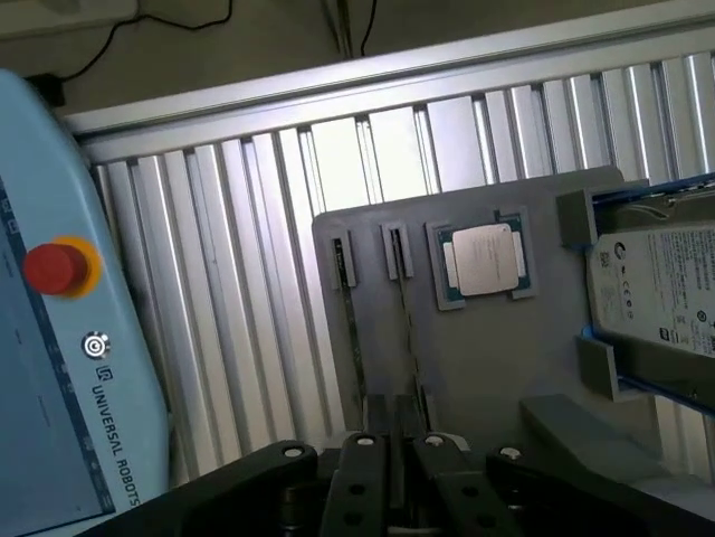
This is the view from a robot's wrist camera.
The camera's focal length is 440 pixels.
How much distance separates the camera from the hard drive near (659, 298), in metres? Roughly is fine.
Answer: 0.22
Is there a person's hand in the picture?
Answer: No, there isn't.
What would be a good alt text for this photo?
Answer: A robot gripper reaches over a grey holder of computer parts on a ridged metal table.
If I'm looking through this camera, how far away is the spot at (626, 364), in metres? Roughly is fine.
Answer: 0.26
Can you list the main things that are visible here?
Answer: A Universal Robots control pendant, a ridged metal table, a grey holder with a processor and thin upright boards, a hard drive, a black gripper and some cables.
